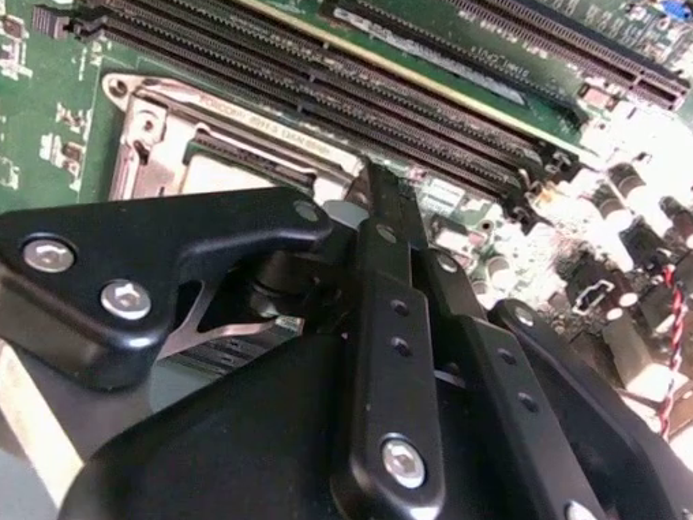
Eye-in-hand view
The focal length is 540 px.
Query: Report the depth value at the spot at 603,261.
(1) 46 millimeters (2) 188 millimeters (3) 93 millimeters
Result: 2
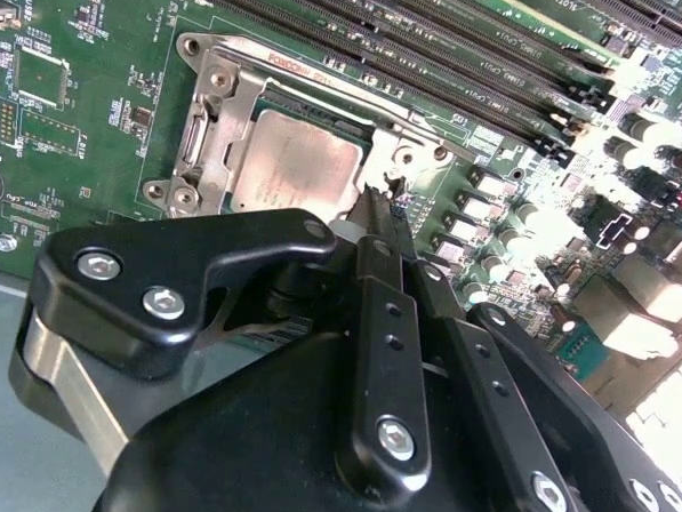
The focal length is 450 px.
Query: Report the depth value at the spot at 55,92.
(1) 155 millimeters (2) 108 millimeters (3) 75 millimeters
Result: 1
